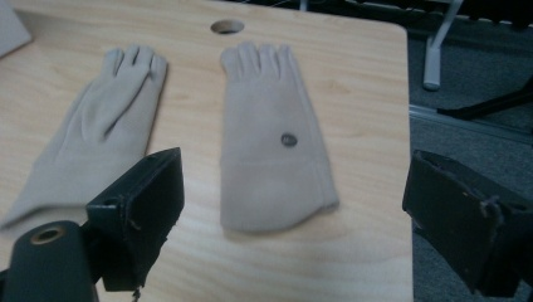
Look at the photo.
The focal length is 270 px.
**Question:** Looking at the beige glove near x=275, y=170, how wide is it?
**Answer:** 83 millimetres.

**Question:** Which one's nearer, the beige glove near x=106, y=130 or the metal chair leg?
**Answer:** The beige glove.

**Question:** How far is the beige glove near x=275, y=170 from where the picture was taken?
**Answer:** 215 millimetres.

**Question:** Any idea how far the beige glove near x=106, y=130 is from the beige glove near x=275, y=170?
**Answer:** 158 millimetres.

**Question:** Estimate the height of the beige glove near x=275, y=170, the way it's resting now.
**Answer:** 19 millimetres.

